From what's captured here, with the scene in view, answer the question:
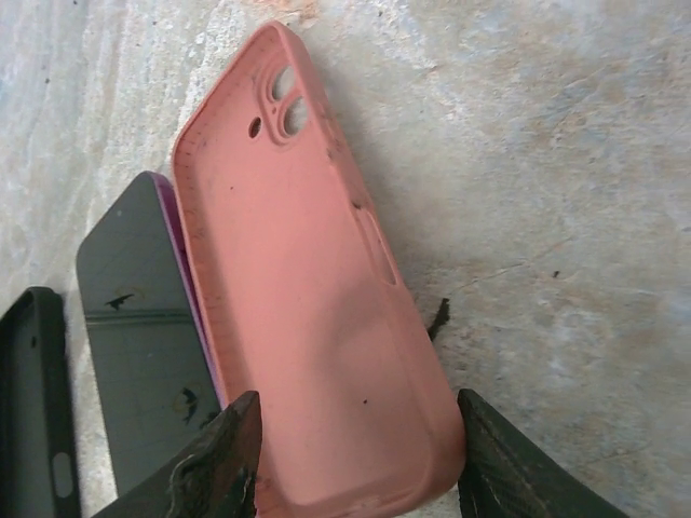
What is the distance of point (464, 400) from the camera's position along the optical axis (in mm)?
86

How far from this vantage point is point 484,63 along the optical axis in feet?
0.374

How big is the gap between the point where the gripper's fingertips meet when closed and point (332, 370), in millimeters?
21

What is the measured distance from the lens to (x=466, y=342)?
0.105m

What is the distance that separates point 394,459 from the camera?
0.098 m

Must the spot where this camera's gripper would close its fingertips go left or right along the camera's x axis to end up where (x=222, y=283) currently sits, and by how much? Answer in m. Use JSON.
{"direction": "left", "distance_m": 0.046}

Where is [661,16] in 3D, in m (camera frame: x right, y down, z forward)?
(0.069, -0.054, 0.093)

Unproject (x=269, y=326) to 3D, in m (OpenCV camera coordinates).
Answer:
(-0.025, 0.021, 0.132)

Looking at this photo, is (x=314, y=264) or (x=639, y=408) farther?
(x=314, y=264)

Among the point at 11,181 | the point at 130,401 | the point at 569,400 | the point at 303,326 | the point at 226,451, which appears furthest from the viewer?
the point at 11,181

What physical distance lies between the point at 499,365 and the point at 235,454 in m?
0.062

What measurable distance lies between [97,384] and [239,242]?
0.096 metres

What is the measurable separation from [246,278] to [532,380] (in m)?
0.091

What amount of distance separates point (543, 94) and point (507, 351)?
0.064 meters

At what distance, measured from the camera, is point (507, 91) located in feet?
0.358

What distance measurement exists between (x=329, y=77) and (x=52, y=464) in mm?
205

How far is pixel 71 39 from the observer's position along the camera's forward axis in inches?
10.72

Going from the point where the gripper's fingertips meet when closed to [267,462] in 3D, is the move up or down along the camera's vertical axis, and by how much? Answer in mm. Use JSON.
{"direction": "down", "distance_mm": 25}

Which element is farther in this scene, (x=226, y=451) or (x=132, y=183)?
(x=132, y=183)

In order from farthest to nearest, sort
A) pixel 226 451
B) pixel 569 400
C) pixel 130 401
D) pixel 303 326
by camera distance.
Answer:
1. pixel 130 401
2. pixel 303 326
3. pixel 569 400
4. pixel 226 451

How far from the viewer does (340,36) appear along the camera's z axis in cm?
14.4

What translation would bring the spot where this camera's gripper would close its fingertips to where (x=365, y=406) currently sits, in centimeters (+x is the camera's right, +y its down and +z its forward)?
(0.2, 0.2, 1.1)

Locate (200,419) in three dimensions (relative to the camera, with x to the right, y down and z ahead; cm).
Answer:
(-5.0, 5.3, 14.0)

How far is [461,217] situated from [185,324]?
0.102 m

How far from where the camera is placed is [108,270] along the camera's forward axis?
18.4 centimetres

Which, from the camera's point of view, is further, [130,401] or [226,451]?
[130,401]

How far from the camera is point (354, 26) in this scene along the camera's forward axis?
14.1cm
